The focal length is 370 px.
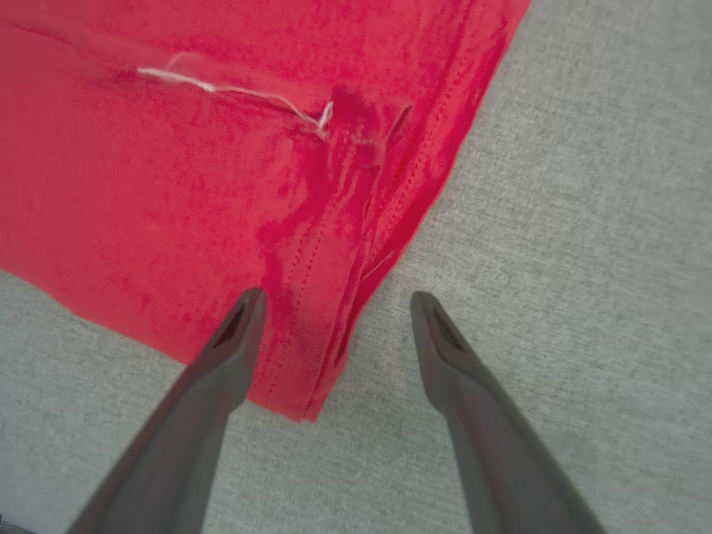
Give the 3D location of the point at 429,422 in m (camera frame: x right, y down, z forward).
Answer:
(0.025, 0.054, 0.130)

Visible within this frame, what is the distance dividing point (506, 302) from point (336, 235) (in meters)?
0.060

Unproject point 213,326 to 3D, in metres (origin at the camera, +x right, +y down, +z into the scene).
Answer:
(-0.050, 0.021, 0.124)

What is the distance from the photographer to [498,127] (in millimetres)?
121

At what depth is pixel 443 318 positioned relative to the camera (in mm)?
96

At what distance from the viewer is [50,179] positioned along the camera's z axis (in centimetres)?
12.1

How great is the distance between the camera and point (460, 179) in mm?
122

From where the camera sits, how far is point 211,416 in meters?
0.068

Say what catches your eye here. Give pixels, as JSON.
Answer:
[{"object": "loose white thread", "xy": [236, 89]}]

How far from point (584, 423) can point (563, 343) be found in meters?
0.029

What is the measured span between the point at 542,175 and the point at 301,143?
7.8 cm

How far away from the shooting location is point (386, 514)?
13.6 centimetres

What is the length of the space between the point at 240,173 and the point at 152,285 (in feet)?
0.170

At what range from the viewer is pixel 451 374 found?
3.20 inches

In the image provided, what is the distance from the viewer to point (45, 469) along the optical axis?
5.66 inches
